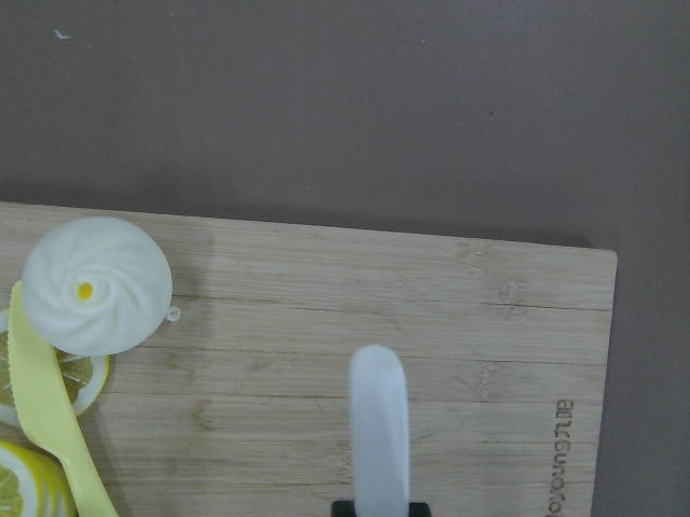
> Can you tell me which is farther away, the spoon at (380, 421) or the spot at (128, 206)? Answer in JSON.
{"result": "spot at (128, 206)"}
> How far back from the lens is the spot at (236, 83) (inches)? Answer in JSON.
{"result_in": 10.0}
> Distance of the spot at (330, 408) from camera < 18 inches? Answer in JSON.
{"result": true}
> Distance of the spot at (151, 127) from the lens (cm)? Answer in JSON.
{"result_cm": 24.7}
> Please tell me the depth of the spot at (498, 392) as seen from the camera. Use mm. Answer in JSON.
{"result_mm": 269}
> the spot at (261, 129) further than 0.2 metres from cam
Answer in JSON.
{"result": true}
